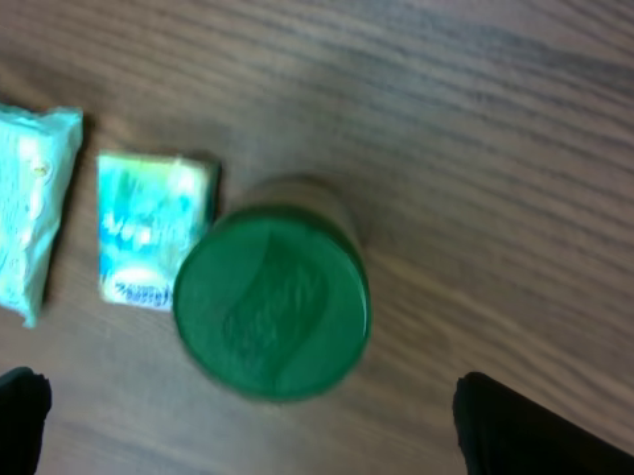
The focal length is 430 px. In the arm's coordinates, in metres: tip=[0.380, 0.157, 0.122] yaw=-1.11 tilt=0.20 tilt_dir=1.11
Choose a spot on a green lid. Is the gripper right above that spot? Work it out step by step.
Green lid: at (272, 314)
Going straight down, the gripper lands at: (276, 307)
Error right in the image ≈ -0.001 m
Error up in the image ≈ -0.002 m
Image right, in the arm's axes = (cos(yaw), sin(yaw)) = (cos(-1.11), sin(-1.11)) = (0.445, -0.896)
Image up, in the arm's axes = (-sin(yaw), cos(yaw)) = (0.896, 0.445)
Move = error right × image right + error up × image up = -0.001 × (0.445, -0.896) + (-0.002) × (0.896, 0.445) = (-0.002, 0.000) m
Target = tip + move = (0.380, 0.157) + (-0.002, 0.000) = (0.378, 0.157) m
Length of the move = √((-0.002)² + 0.000²) = 0.002 m
Lined up (within 0.02 m)? 0.002 < 0.02, so yes
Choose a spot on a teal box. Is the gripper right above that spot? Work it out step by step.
Teal box: at (155, 189)
Going straight down, the gripper lands at: (276, 307)
Error right in the image ≈ -0.060 m
Error up in the image ≈ 0.028 m
Image right, in the arm's axes = (cos(yaw), sin(yaw)) = (cos(-1.11), sin(-1.11)) = (0.445, -0.896)
Image up, in the arm's axes = (-sin(yaw), cos(yaw)) = (0.896, 0.445)
Move = error right × image right + error up × image up = -0.060 × (0.445, -0.896) + 0.028 × (0.896, 0.445) = (-0.002, 0.066) m
Target = tip + move = (0.380, 0.157) + (-0.002, 0.066) = (0.378, 0.223) m
Length of the move = √((-0.002)² + 0.066²) = 0.066 m
Lined up (within 0.02 m)? 0.066 ≥ 0.02, so no
